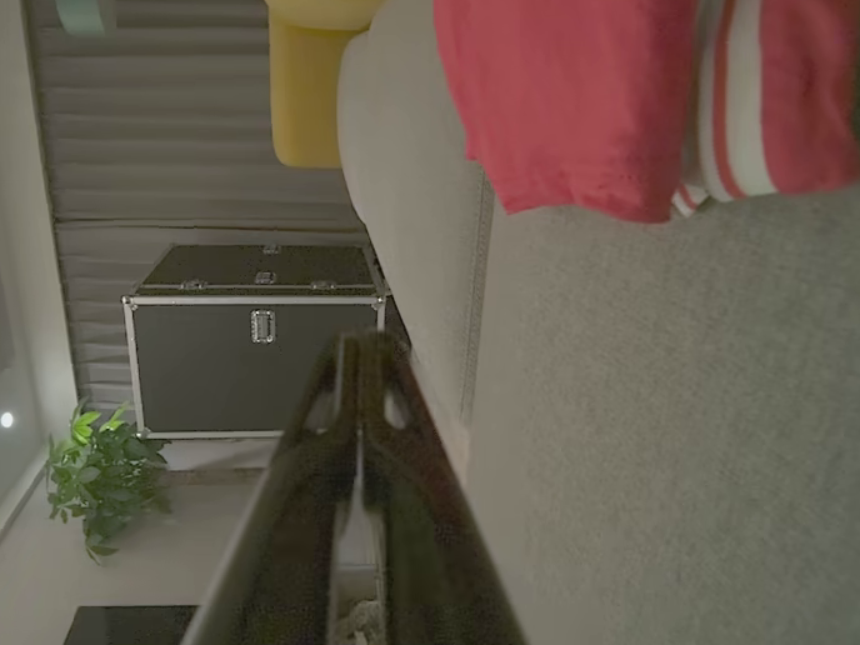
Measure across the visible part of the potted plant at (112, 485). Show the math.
Physical span ≈ 62.5 cm
Edge pixels: (65, 439), (143, 516)
Apparent span = √((143 − 65)² + (516 − 439)²) = 110 px
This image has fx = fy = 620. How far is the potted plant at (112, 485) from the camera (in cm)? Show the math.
Distance from the camera = focal length × physical span / apparent span = 620 × 62.5 / 110 = 352.3 cm
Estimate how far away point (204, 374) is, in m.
2.85
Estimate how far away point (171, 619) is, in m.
2.79
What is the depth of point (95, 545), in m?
3.28
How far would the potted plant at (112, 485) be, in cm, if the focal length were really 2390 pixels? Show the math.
Distance from the camera = focal length × physical span / apparent span = 2390 × 62.5 / 110 = 1358.0 cm
